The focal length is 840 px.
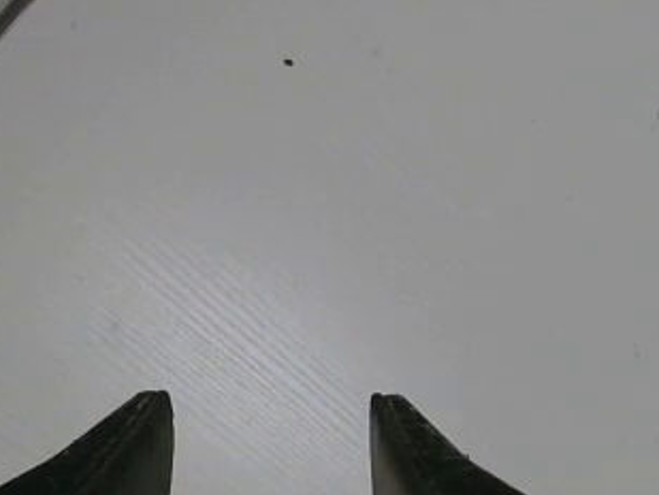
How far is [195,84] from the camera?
0.36 m

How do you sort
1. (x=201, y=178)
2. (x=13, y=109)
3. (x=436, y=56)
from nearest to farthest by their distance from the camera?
(x=13, y=109) < (x=201, y=178) < (x=436, y=56)

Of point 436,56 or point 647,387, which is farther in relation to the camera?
point 647,387

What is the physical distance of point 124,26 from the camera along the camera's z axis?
34.4 cm

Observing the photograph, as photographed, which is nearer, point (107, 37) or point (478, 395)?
point (107, 37)

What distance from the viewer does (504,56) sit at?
17.55 inches

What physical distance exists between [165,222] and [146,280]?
26 mm

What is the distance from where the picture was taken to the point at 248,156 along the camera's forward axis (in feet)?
1.22

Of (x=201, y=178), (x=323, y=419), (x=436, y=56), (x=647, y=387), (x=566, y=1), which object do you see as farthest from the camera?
(x=647, y=387)

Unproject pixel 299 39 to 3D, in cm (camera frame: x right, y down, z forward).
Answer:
(-1.4, -9.3, 38.5)

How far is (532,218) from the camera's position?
457 millimetres

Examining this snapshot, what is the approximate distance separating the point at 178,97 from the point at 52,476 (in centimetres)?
27.3

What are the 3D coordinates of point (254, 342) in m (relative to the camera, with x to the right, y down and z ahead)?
(-0.034, 0.043, 0.373)

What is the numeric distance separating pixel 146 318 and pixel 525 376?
218mm

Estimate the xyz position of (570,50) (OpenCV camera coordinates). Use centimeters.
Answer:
(13.1, -10.7, 47.0)

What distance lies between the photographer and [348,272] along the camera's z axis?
1.307 ft

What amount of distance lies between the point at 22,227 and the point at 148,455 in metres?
0.22

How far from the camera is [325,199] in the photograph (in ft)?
1.28

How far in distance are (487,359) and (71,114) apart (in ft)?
0.80

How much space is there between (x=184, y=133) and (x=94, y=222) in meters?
0.05

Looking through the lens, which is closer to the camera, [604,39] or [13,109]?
[13,109]

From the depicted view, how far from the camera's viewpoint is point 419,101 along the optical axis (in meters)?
0.42

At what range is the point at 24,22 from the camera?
1.064 feet
